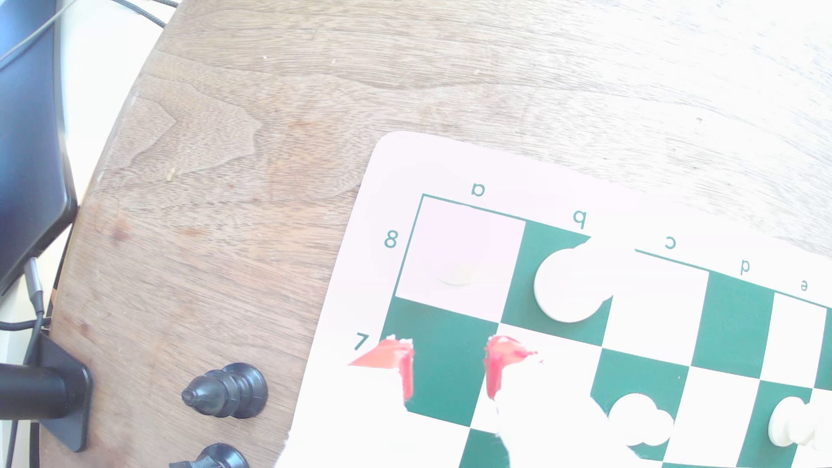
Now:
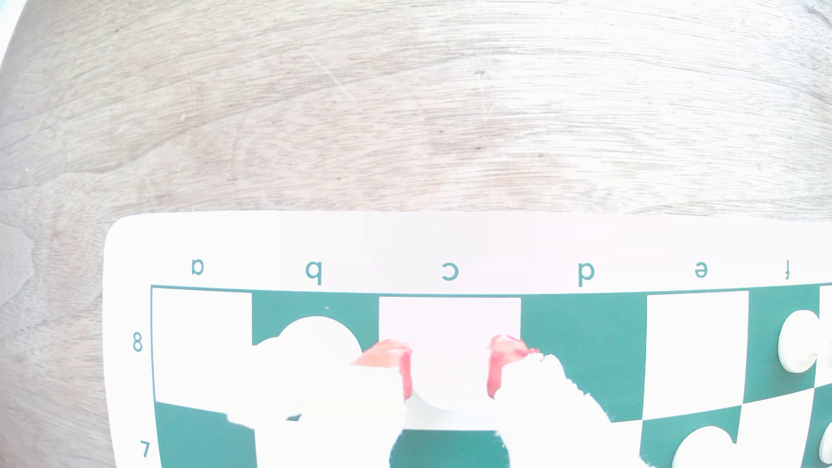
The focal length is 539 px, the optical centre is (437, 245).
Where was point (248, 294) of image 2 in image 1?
[523, 222]
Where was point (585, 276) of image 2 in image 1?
[744, 269]
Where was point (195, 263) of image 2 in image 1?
[477, 186]
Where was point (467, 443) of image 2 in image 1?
[659, 371]
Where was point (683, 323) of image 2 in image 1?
[791, 318]
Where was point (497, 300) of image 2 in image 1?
[694, 270]
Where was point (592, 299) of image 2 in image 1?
[746, 285]
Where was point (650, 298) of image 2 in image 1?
[776, 295]
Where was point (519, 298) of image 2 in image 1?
[708, 272]
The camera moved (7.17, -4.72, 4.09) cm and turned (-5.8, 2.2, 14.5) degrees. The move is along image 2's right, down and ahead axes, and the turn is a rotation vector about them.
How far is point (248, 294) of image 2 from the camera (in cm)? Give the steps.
Same point in image 1: (523, 222)
Lens distortion: too large to triangulate
Depth ≈ 14.5 cm
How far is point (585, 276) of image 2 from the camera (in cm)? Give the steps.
Same point in image 1: (744, 269)
Lens distortion: too large to triangulate
Depth ≈ 14.3 cm
